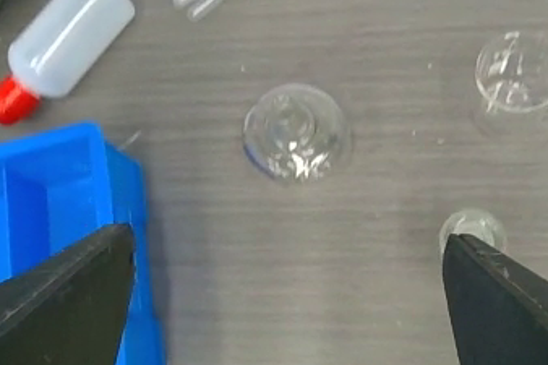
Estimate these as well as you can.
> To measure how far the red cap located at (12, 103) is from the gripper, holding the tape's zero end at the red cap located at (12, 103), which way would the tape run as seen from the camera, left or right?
right
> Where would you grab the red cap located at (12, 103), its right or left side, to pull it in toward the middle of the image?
right
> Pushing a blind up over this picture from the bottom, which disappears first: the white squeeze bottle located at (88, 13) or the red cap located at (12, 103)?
the red cap
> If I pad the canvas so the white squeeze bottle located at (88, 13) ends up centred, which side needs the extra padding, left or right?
left
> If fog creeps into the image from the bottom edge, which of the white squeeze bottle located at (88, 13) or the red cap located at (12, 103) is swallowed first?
the red cap
